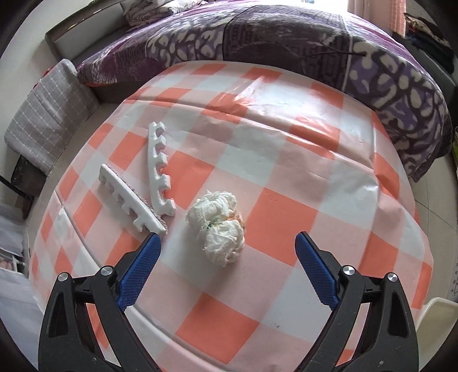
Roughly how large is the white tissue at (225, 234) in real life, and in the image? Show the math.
Physical span ≈ 5.3 cm
Opposite edges: (203, 196), (238, 256)
Span in the image = √((238 − 203)² + (256 − 196)²) = 69 px
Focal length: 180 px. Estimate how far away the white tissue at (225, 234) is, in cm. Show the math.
Depth = focal length × physical span / span in the image = 180 × 5.3 / 69 = 13.8 cm
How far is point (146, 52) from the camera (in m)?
0.39
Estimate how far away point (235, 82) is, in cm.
24.7
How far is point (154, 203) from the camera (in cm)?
16.7
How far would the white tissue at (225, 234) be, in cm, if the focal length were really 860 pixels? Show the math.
Depth = focal length × physical span / span in the image = 860 × 5.3 / 69 = 66.1 cm
